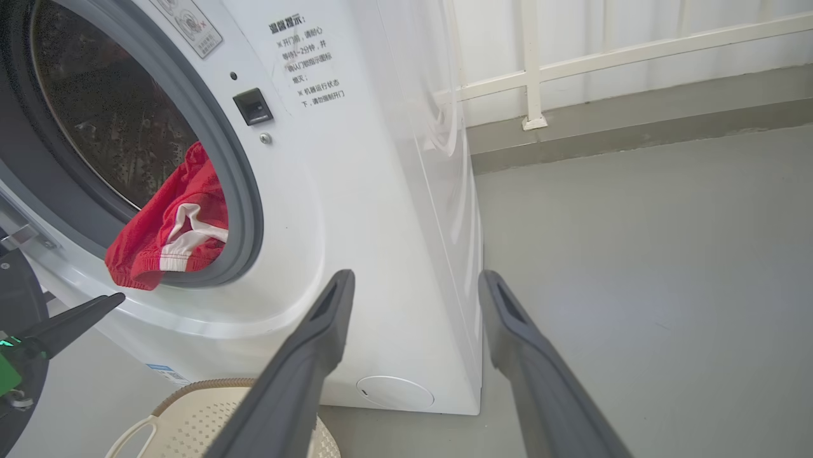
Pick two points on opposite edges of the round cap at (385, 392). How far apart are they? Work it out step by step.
True span ≈ 9.8 cm
Opposite edges: (357, 389), (433, 397)
Apparent span = √((433 - 357)² + (397 - 389)²) = 76 px
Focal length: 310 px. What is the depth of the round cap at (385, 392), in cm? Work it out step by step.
Distance = focal length · true span / apparent span = 310 · 9.8 / 76 = 40.0 cm
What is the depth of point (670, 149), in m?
0.72
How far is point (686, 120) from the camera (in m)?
0.71
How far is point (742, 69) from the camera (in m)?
0.76
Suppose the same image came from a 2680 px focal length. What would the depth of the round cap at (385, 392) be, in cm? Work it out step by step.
Distance = focal length · true span / apparent span = 2680 · 9.8 / 76 = 345.6 cm
